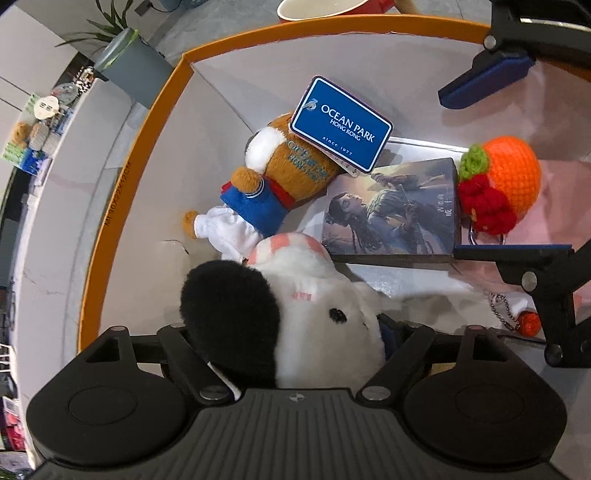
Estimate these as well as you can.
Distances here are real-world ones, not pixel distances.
the spot at <132, 229>–the spot at <142, 208> distance ... 1.6 cm
the spot at <132, 229> range from camera ... 15.7 cm
the spot at <104, 195> depth estimate ... 105.5 cm
camera-to-spot at <97, 274> distance ... 13.9 cm
the spot at <142, 208> farther than the spot at <91, 277> by ... 2.6 cm
